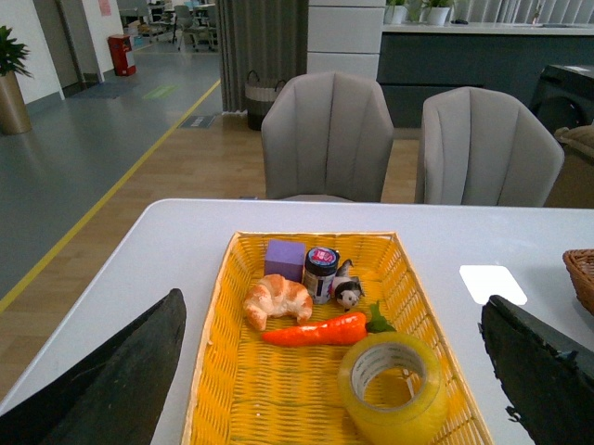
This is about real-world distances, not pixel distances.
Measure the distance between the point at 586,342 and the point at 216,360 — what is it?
0.510 meters

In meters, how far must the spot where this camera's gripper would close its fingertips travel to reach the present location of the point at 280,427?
0.357

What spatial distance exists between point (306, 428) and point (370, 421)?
7.8 cm

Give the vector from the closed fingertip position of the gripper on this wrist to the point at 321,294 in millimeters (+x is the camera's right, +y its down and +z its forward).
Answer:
(28, 77, 444)

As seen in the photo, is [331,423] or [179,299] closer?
[179,299]

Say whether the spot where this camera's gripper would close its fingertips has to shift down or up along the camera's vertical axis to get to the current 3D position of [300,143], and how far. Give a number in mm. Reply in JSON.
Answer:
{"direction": "up", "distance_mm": 312}

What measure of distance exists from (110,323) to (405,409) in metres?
0.422

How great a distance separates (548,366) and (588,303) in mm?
630

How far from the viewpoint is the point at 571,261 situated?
577 millimetres

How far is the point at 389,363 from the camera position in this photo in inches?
17.27

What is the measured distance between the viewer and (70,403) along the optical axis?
0.202ft

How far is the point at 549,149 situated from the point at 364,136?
569 millimetres

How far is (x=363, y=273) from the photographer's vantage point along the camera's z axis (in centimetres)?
62.2

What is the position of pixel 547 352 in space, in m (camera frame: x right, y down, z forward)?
(0.052, 0.026, 0.077)

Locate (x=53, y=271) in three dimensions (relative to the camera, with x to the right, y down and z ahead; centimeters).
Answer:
(-119.9, 21.5, 180.8)

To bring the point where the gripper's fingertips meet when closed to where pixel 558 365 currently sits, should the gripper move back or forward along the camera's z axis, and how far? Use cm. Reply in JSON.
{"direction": "back", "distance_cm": 2.8}

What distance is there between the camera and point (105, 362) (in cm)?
7.1

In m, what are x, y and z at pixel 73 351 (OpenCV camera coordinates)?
(-0.301, 0.168, 0.495)

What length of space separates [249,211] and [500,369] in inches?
29.72

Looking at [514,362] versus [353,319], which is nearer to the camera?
[514,362]

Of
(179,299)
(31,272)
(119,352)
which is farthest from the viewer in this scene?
(31,272)

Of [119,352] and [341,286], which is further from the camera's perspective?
[341,286]

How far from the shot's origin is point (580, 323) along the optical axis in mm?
550

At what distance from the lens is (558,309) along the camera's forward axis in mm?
574

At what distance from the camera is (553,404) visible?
2.99 inches

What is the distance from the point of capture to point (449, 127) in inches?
44.49

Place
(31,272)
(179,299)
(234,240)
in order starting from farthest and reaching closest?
(31,272)
(234,240)
(179,299)
